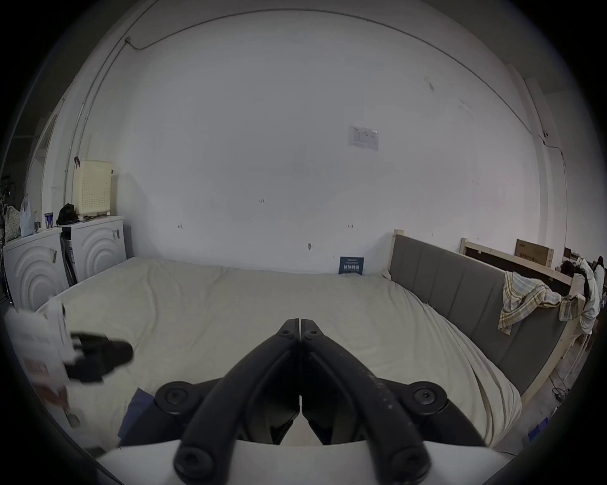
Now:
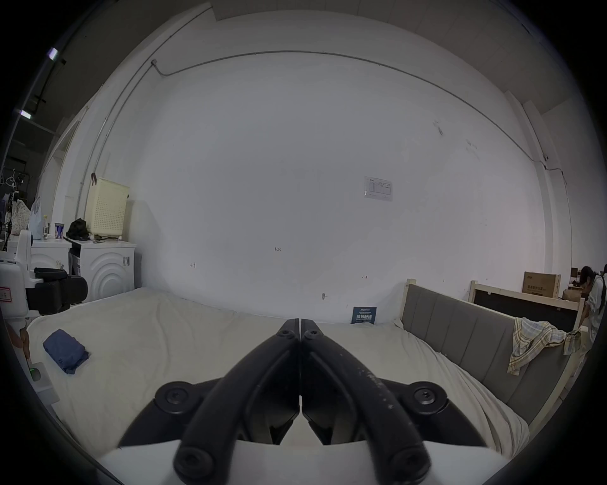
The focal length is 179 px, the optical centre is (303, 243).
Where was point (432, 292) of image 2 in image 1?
[418, 242]
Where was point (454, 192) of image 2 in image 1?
[445, 147]
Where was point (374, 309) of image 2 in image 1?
[361, 259]
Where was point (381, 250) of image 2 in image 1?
[367, 200]
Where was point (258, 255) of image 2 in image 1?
[242, 208]
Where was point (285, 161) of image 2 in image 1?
[266, 114]
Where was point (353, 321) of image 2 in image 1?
[340, 271]
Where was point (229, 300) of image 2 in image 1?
[217, 257]
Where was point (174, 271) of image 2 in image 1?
[163, 236]
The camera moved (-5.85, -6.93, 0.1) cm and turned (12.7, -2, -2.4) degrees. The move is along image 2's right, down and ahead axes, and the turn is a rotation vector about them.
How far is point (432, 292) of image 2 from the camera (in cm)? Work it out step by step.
Match in image 1: (418, 242)
Lens distortion: too large to triangulate
Depth ≈ 81.1 cm
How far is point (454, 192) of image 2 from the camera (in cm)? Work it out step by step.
Match in image 1: (445, 147)
Lens distortion: too large to triangulate
Depth ≈ 118.8 cm
